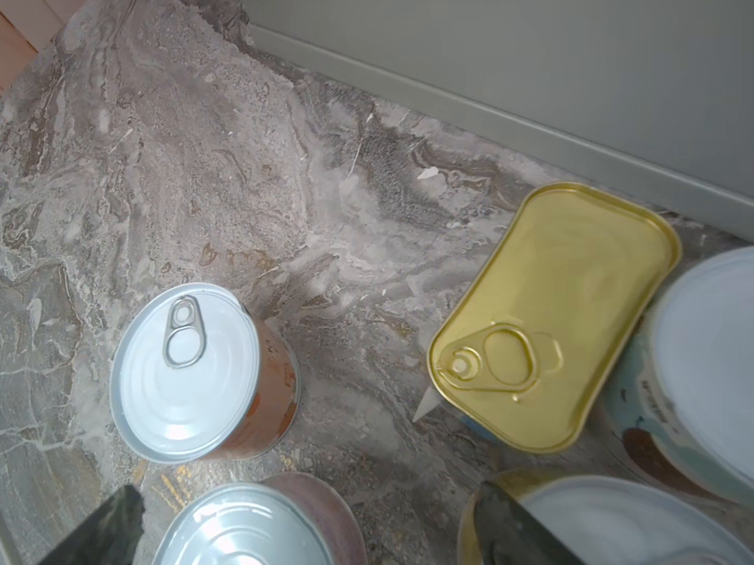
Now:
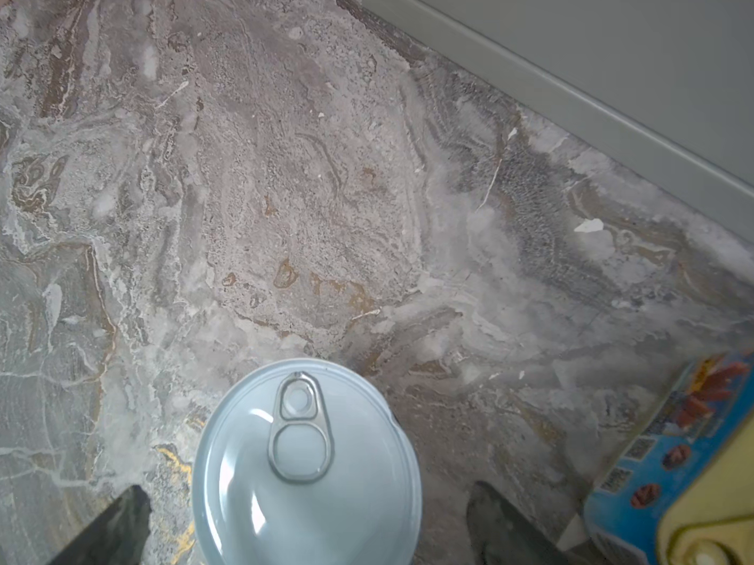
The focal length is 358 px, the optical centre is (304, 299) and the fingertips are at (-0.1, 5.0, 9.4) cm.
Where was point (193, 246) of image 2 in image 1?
[139, 248]
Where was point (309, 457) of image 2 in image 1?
[190, 348]
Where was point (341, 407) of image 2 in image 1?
[211, 312]
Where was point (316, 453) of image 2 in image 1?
[195, 344]
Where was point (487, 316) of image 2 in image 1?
[356, 254]
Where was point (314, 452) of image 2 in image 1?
[193, 344]
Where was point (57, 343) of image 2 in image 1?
[38, 342]
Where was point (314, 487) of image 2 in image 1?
[193, 366]
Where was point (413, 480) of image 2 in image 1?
[255, 346]
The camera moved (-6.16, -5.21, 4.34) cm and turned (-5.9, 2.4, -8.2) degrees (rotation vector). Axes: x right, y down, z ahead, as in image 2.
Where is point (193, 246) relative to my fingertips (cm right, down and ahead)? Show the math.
Same point in image 1: (139, 248)
Lens distortion: small
With the camera's turn undone = (139, 248) rotated by (5.9, -2.4, 8.2) degrees = (128, 183)
Disparity in x = 128 - 193 = -65 px
Pixels from centre = 128 - 304 = -176 px
Depth = (focal length * move right - pixels from centre * move ahead) / disparity = (358 * (-6.16) - (-176) * 4.34) / (-65) = (-2205.28 - (-763.84)) / (-65) = -1441.44 / (-65) = 22.2 cm
Right of the camera: about -6.9 cm
Down from the camera: about -3.1 cm
From the fingertips = (right, down, depth) - fingertips = (-6.9, -3.1, 22.2) - (-0.1, 5.0, 9.4) = (-6.8, -8.1, 12.8) cm
Is that point where the fingertips would close? no
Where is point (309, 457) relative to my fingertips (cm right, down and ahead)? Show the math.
Same point in image 1: (190, 348)
Lens distortion: small
With the camera's turn undone = (190, 348) rotated by (5.9, -2.4, 8.2) degrees = (171, 293)
Disparity in y = 293 - 457 = -164 px
Pixels from centre = 293 - 299 = -6 px
Depth = (focal length * move down - pixels from centre * move ahead) / disparity = (358 * (-5.21) - (-6) * 4.34) / (-164) = (-1865.18 - (-26.04)) / (-164) = -1839.14 / (-164) = 11.2 cm
Right of the camera: about 0.1 cm
Down from the camera: about 4.7 cm
From the fingertips = (right, down, depth) - fingertips = (0.1, 4.7, 11.2) - (-0.1, 5.0, 9.4) = (0.2, -0.3, 1.8) cm
Is that point where the fingertips would close? no
